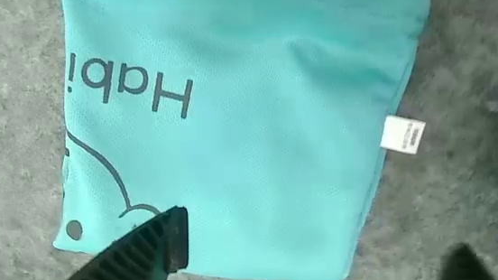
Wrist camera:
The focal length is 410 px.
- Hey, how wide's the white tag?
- approx. 2 cm
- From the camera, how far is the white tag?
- approx. 20 cm
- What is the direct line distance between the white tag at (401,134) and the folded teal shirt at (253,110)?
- approx. 7 cm
